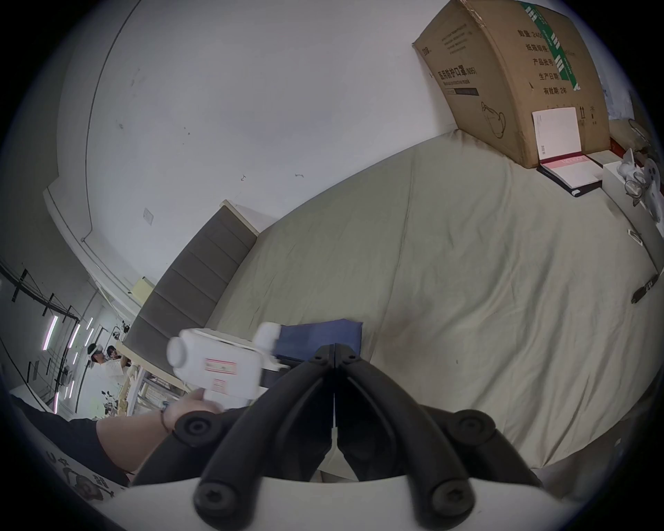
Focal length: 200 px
[request] Quick one: depth of point (389, 238)?
[reply] roughly 0.475 meters
[request] Quick one: depth of point (174, 302)?
[reply] roughly 0.805 meters
[request] Quick one: depth of point (306, 174)?
[reply] roughly 1.085 meters
[request] Quick one: depth of point (462, 197)?
[reply] roughly 0.405 meters
[request] Quick one: depth of point (306, 221)?
[reply] roughly 0.928 meters
[request] Quick one: depth of point (211, 277)?
[reply] roughly 1.036 meters
[request] Point (176, 383) — depth?
[reply] roughly 0.671 meters
